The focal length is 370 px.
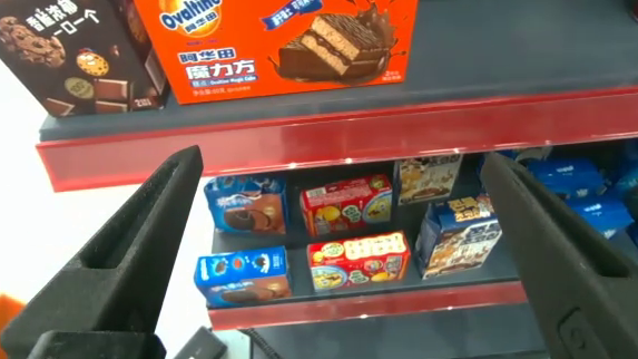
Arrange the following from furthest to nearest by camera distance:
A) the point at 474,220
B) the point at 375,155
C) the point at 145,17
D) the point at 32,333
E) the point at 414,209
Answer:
1. the point at 414,209
2. the point at 474,220
3. the point at 375,155
4. the point at 145,17
5. the point at 32,333

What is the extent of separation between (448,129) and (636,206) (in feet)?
1.892

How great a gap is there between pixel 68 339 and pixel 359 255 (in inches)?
19.63

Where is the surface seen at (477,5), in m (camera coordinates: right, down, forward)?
(0.150, -0.165, 0.353)

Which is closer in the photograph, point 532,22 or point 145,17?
point 145,17

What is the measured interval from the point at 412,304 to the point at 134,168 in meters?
0.483

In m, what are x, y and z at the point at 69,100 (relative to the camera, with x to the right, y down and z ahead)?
(-0.178, -0.056, 0.261)

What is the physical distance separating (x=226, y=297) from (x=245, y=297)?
0.029 meters

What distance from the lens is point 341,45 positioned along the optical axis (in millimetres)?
244

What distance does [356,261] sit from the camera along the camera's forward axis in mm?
546

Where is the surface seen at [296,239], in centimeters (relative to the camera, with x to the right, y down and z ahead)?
(-3.8, 10.3, 63.5)

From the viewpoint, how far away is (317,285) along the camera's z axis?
0.580 meters

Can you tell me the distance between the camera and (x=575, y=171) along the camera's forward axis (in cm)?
56.1

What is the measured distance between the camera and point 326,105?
26.0 centimetres

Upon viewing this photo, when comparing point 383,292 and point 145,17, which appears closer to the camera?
point 145,17

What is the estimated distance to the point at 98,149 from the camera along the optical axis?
0.871ft

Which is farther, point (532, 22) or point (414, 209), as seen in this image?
point (414, 209)

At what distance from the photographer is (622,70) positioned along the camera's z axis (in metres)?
0.283

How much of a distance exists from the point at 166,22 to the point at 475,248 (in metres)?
0.492

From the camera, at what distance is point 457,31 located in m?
0.321

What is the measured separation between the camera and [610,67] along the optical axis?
0.286 metres

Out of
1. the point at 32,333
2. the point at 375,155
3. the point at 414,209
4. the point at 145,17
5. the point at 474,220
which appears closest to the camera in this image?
the point at 32,333

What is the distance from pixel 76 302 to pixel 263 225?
560mm
